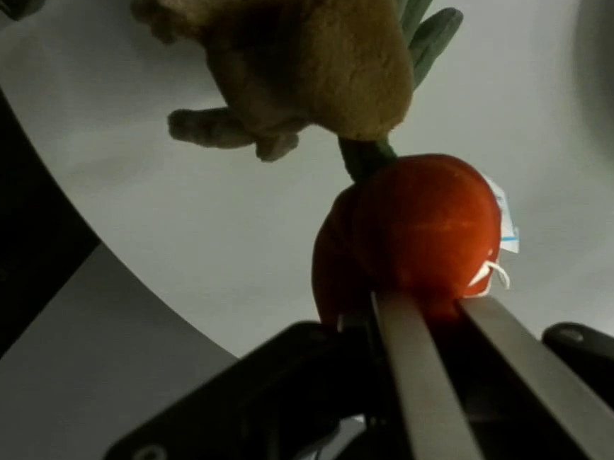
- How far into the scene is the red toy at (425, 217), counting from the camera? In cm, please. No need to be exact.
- The red toy at (425, 217) sits about 13 cm away.
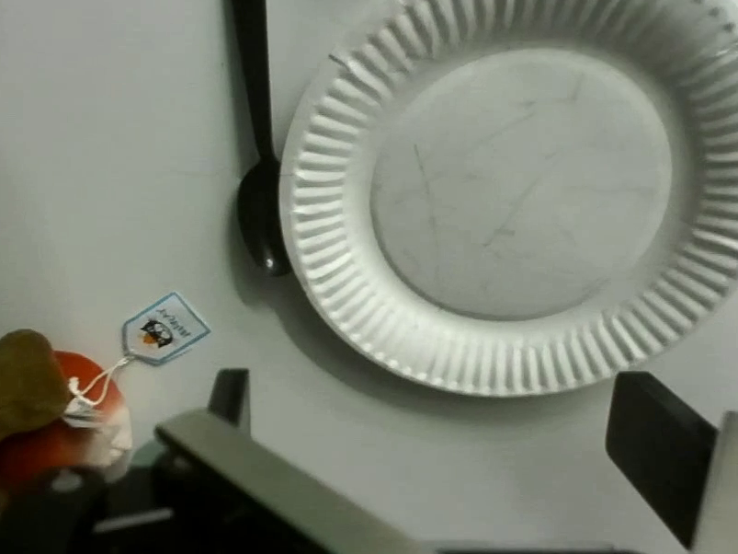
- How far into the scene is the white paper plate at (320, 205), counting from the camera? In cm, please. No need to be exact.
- The white paper plate at (320, 205) sits about 33 cm away.
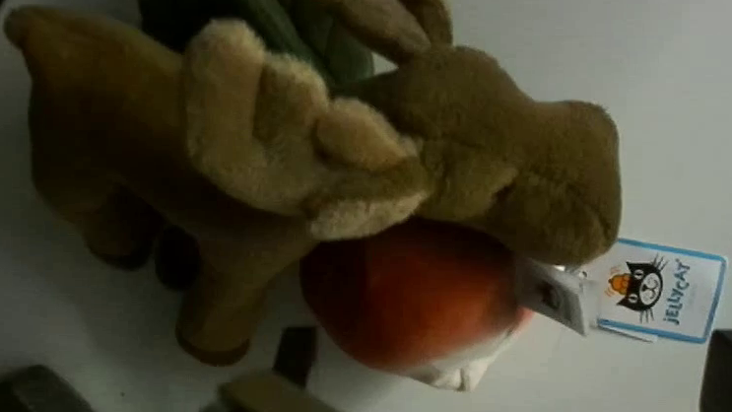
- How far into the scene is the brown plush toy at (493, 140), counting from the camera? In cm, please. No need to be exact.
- The brown plush toy at (493, 140) sits about 18 cm away.
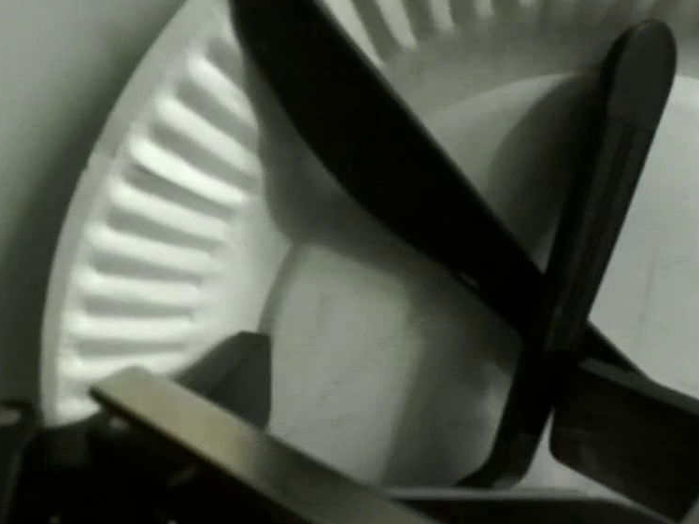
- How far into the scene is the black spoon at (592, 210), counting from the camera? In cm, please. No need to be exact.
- The black spoon at (592, 210) sits about 14 cm away.
